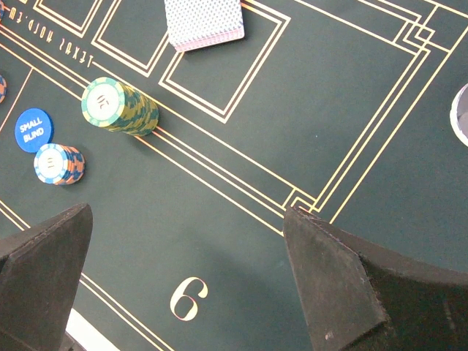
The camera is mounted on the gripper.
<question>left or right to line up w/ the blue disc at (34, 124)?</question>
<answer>Left.</answer>
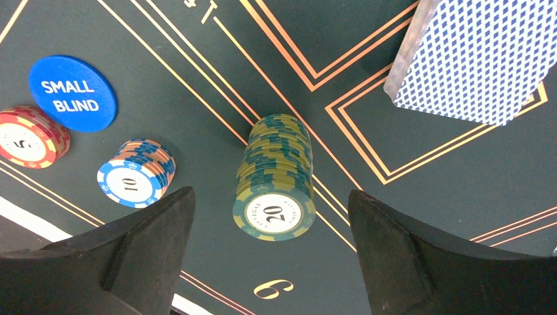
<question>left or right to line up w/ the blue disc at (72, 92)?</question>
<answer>Left.</answer>
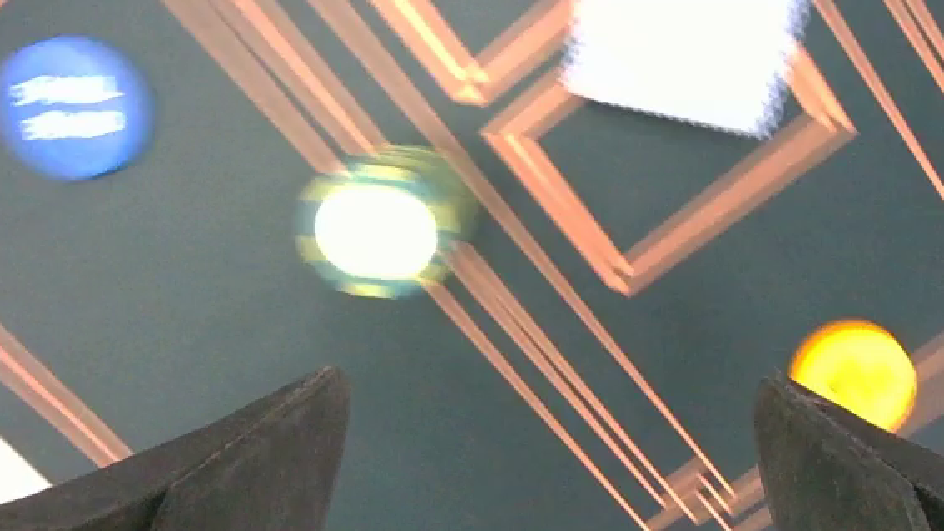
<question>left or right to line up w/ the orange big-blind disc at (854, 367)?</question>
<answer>Right.</answer>
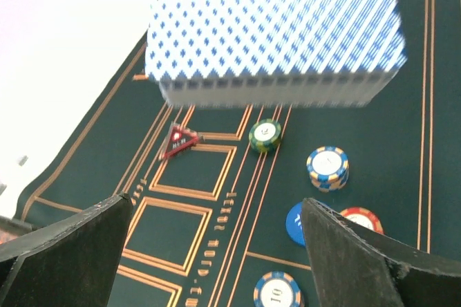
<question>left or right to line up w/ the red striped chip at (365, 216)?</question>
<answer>Right.</answer>
